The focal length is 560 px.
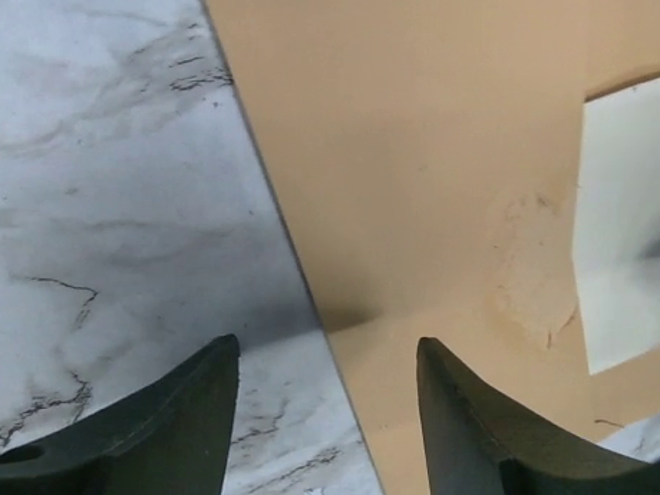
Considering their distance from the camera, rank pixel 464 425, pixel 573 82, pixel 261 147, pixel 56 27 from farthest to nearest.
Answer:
pixel 573 82
pixel 261 147
pixel 56 27
pixel 464 425

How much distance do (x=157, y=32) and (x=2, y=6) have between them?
2.7 cm

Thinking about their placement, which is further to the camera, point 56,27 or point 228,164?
point 228,164

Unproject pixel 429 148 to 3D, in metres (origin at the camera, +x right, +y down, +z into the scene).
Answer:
(0.026, -0.025, 0.146)

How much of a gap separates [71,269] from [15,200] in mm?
19

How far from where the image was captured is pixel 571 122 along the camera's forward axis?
157 millimetres

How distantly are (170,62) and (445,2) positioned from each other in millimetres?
64

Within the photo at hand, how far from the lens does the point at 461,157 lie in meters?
0.150

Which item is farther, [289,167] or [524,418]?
[289,167]

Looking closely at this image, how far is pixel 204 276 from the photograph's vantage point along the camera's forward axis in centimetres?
14.1

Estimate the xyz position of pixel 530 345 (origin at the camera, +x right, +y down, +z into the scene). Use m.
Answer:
(0.070, 0.034, 0.192)

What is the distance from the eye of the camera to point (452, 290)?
169 millimetres

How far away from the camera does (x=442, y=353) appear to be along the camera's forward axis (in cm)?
12.5

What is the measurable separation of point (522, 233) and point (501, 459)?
0.111 meters

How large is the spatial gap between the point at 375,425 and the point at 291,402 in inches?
1.31

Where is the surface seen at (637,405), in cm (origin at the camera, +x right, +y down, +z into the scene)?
(13.3, 6.8, 23.3)

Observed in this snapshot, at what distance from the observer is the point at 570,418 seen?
0.219m

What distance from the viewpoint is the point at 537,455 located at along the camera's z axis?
0.230 feet

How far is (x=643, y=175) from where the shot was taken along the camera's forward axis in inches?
6.73

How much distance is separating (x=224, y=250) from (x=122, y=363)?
4.0 cm

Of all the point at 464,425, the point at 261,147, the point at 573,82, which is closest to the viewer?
the point at 464,425

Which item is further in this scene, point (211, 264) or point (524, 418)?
point (211, 264)

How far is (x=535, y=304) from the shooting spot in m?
0.184
